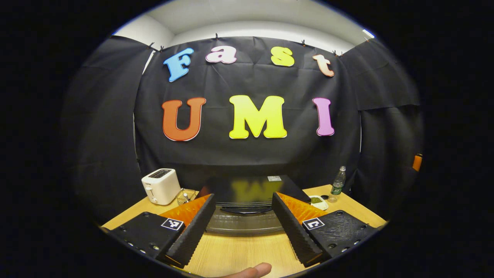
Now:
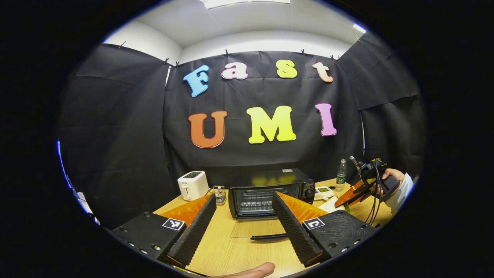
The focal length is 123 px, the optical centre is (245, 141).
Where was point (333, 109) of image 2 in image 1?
[332, 106]
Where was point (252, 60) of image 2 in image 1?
[244, 45]
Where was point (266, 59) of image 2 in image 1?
[261, 44]
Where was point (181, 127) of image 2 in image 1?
[153, 116]
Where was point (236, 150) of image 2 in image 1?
[213, 145]
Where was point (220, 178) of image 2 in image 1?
[193, 178]
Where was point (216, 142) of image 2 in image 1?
[190, 135]
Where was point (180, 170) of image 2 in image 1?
[152, 166]
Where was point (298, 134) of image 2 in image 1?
[290, 131]
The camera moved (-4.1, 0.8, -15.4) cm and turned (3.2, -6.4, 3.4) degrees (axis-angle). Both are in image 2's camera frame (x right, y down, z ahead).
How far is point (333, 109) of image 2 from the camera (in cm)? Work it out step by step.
Match in image 1: (332, 106)
Lens distortion: too large to triangulate
Depth ≈ 75.6 cm
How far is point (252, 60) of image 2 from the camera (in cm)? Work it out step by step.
Match in image 1: (244, 45)
Lens distortion: too large to triangulate
Depth ≈ 85.8 cm
